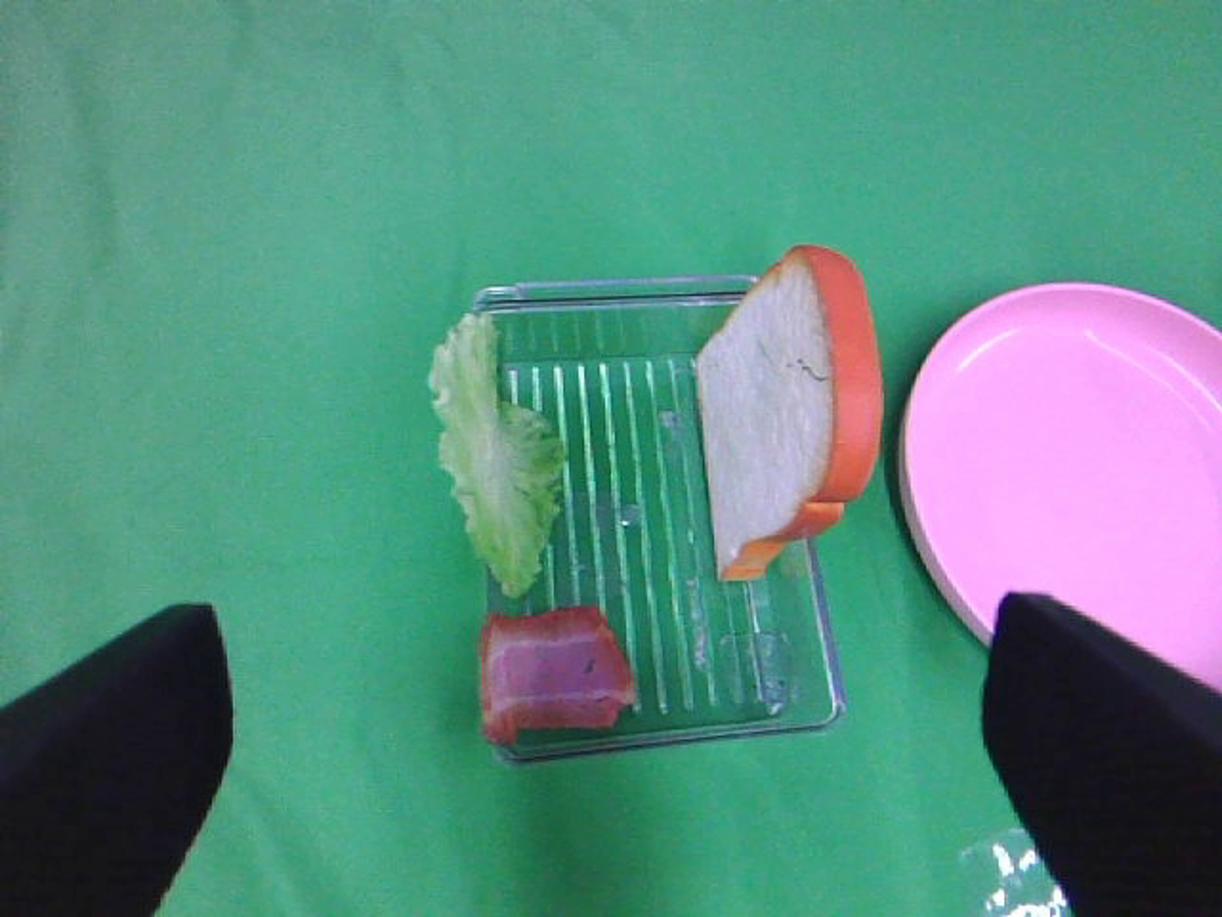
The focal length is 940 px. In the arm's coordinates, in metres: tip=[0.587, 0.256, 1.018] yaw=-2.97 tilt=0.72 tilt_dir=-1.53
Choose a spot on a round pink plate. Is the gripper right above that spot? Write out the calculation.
Round pink plate: at (1062, 447)
Spot straight below the gripper: (515, 726)
Gap right in the picture: about 0.260 m
Gap up in the picture: about 0.131 m
Picture right, in the arm's axes = (cos(yaw), sin(yaw)) = (cos(-2.97), sin(-2.97)) = (-0.985, -0.171)
Picture up, in the arm's axes = (-sin(yaw), cos(yaw)) = (0.171, -0.985)
Move = gap right * picture right + gap up * picture up = 0.260 * (-0.985, -0.171) + 0.131 * (0.171, -0.985) = (-0.234, -0.173) m
Target = tip + move = (0.587, 0.256) + (-0.234, -0.173) = (0.353, 0.083) m
Length of the move = sqrt((-0.234)^2 + (-0.173)^2) = 0.291 m
Lined up (within 0.02 m)? 0.291 >= 0.02, so no
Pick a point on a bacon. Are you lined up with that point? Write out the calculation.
Bacon: at (554, 667)
Spot straight below the gripper: (515, 726)
Gap right in the picture: about 0.017 m
Gap up in the picture: about 0.023 m
Picture right, in the arm's axes = (cos(yaw), sin(yaw)) = (cos(-2.97), sin(-2.97)) = (-0.985, -0.171)
Picture up, in the arm's axes = (-sin(yaw), cos(yaw)) = (0.171, -0.985)
Move = gap right * picture right + gap up * picture up = 0.017 * (-0.985, -0.171) + 0.023 * (0.171, -0.985) = (-0.013, -0.026) m
Target = tip + move = (0.587, 0.256) + (-0.013, -0.026) = (0.574, 0.230) m
Length of the move = sqrt((-0.013)^2 + (-0.026)^2) = 0.029 m
Lined up (within 0.02 m)? 0.029 >= 0.02, so no
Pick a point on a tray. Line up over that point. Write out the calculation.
Tray: at (728, 658)
Spot straight below the gripper: (515, 726)
Gap right in the picture: about 0.092 m
Gap up in the picture: about 0.029 m
Picture right, in the arm's axes = (cos(yaw), sin(yaw)) = (cos(-2.97), sin(-2.97)) = (-0.985, -0.171)
Picture up, in the arm's axes = (-sin(yaw), cos(yaw)) = (0.171, -0.985)
Move = gap right * picture right + gap up * picture up = 0.092 * (-0.985, -0.171) + 0.029 * (0.171, -0.985) = (-0.086, -0.044) m
Target = tip + move = (0.587, 0.256) + (-0.086, -0.044) = (0.501, 0.212) m
Length of the move = sqrt((-0.086)^2 + (-0.044)^2) = 0.097 m
Already lined up (within 0.02 m)? 0.097 >= 0.02, so no
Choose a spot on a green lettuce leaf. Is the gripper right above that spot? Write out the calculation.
Green lettuce leaf: at (503, 453)
Spot straight below the gripper: (515, 726)
Gap right in the picture: about -0.009 m
Gap up in the picture: about 0.111 m
Picture right, in the arm's axes = (cos(yaw), sin(yaw)) = (cos(-2.97), sin(-2.97)) = (-0.985, -0.171)
Picture up, in the arm's axes = (-sin(yaw), cos(yaw)) = (0.171, -0.985)
Move = gap right * picture right + gap up * picture up = -0.009 * (-0.985, -0.171) + 0.111 * (0.171, -0.985) = (0.028, -0.108) m
Target = tip + move = (0.587, 0.256) + (0.028, -0.108) = (0.615, 0.148) m
Length of the move = sqrt(0.028^2 + (-0.108)^2) = 0.112 m
Lined up (within 0.02 m)? 0.112 >= 0.02, so no
